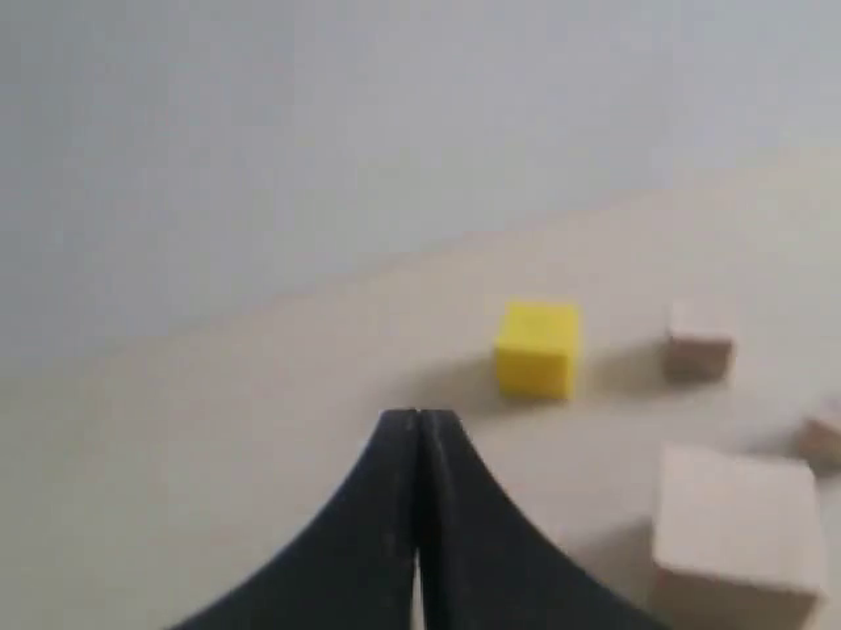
In a frame centered on the small cube at <740, 554> with image x pointing right, is the x coordinate of the yellow cube at <535, 348> positive or negative?
(1) negative (2) positive
Answer: (1) negative
If the camera were focused on the yellow cube at <535, 348>, would switching to the small cube at <740, 554> mean focusing farther away?
(1) yes (2) no
Answer: (2) no
Suppose the small cube at <740, 554> leans over sideways onto the yellow cube at <535, 348>. Which side of the small cube at <740, 554> should be propped, right or left, camera's view?
(1) left (2) right
Answer: (1) left
Suppose the yellow cube at <535, 348> were placed in the small cube at <740, 554>'s spot. Would it appear smaller in the camera image than it does now?
(1) no (2) yes
Answer: (1) no
